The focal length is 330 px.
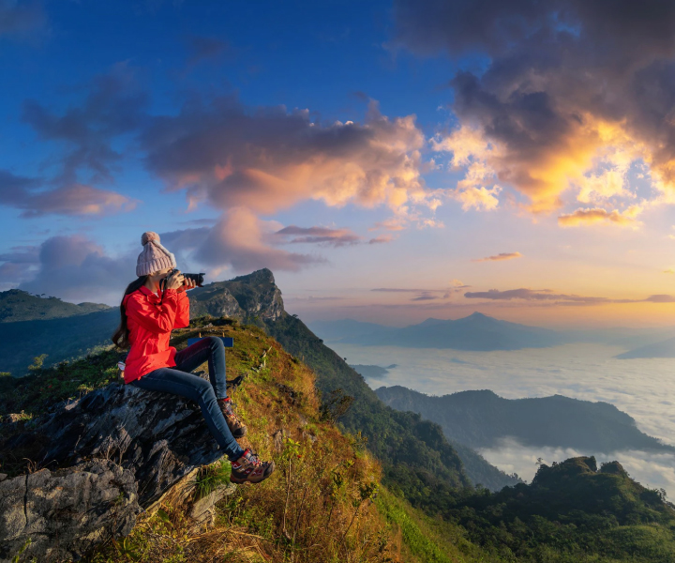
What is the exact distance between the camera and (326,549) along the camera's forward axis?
11.9 feet

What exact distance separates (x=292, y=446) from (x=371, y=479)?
221 centimetres

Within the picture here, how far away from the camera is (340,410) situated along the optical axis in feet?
49.8

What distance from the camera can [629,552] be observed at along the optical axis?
3547 cm

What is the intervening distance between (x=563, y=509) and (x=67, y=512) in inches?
2756

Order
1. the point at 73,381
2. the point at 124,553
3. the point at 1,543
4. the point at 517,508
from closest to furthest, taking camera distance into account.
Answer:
the point at 1,543 → the point at 124,553 → the point at 73,381 → the point at 517,508

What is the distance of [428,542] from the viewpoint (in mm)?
9180

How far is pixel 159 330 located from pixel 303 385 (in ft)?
35.3

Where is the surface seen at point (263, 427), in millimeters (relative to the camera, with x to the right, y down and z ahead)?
(-1421, 2814, 6375)

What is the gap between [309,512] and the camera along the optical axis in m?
3.93

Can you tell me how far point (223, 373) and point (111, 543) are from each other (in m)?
1.68

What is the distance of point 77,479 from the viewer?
2656 millimetres

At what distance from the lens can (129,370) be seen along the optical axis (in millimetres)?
3441

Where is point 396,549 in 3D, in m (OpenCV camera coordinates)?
(1.08, 4.92, 6.07)

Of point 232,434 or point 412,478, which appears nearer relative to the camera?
point 232,434

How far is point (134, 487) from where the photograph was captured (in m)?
2.85

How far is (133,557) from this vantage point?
272cm

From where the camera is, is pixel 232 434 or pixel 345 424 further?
pixel 345 424

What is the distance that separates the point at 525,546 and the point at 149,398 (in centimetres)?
4412

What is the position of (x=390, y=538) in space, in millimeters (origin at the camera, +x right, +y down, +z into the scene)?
(920, 4455, 5738)

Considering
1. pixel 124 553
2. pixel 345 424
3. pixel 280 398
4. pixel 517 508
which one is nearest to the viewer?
pixel 124 553

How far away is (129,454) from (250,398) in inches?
195

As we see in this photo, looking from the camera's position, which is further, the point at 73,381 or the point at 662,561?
the point at 662,561
